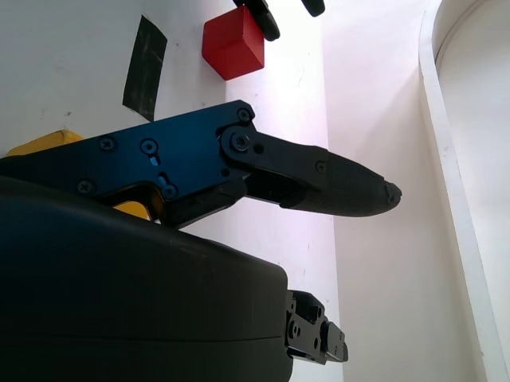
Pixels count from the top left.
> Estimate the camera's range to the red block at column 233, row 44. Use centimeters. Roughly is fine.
28 centimeters
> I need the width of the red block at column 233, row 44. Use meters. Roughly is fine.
0.06 meters
